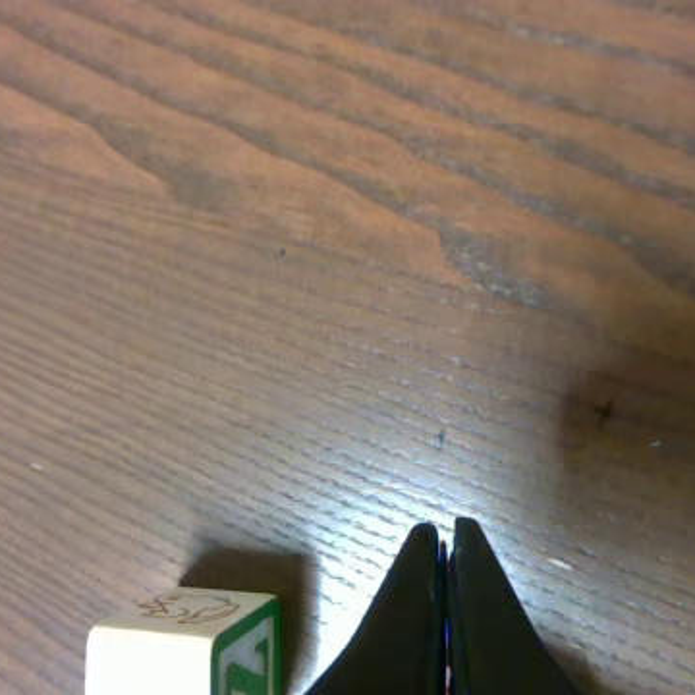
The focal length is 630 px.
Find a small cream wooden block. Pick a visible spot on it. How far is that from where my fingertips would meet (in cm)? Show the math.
Where the fingertips would meet: at (432, 575), depth ≈ 9.5 cm
Small cream wooden block: at (194, 645), depth ≈ 12.6 cm
Ahead = object depth - fingertip depth = 12.6 - 9.5 = 3.1 cm
Right of the fingertips ≈ -4.8 cm
Down from the fingertips ≈ 2.6 cm
Distance = sqrt(ahead^2 + right^2 + down^2) = sqrt(3.1^2 + (-4.8)^2 + 2.6^2) = 6.3 cm
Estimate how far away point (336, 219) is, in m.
0.158
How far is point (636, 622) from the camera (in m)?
0.134
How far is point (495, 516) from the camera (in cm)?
14.3
